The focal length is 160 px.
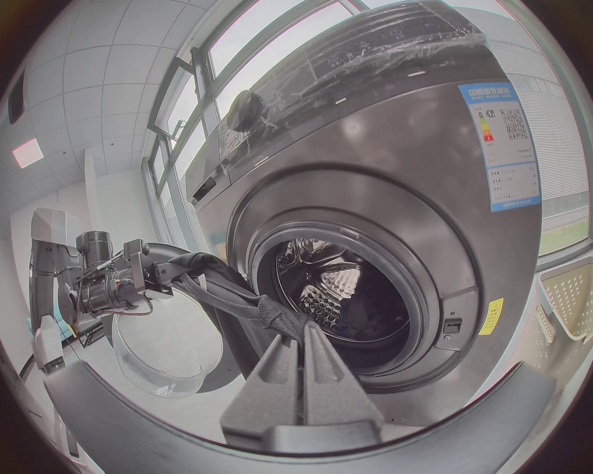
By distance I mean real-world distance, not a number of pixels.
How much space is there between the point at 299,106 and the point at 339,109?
45 mm

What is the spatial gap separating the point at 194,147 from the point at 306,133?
6.390 ft

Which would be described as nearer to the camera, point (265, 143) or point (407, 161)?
point (407, 161)

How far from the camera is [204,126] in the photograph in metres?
1.172

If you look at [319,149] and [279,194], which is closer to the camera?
[319,149]

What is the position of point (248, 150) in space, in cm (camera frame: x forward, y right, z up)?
(20.3, -6.8, 12.1)

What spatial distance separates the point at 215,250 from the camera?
386 millimetres

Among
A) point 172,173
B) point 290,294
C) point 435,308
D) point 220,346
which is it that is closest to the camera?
point 435,308

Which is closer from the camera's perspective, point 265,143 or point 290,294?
point 265,143

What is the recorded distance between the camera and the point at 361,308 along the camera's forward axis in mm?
349

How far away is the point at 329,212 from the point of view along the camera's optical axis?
0.603ft

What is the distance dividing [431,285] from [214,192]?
378 mm

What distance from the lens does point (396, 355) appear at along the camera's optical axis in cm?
19.7

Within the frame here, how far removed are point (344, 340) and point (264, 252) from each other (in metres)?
0.287

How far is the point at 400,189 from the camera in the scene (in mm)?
129

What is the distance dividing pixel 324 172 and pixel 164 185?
312.6 cm

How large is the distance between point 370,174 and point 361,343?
352mm

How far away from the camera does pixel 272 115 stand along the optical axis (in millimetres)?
163

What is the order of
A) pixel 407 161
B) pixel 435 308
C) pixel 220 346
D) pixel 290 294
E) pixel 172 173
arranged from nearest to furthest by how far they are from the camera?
pixel 407 161
pixel 435 308
pixel 220 346
pixel 290 294
pixel 172 173

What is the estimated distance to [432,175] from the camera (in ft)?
0.351

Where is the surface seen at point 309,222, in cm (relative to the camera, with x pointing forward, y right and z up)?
(20.2, 1.5, 1.7)

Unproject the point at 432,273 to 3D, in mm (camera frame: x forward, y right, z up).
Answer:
(136, 145, -40)

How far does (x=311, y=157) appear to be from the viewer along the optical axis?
0.540ft
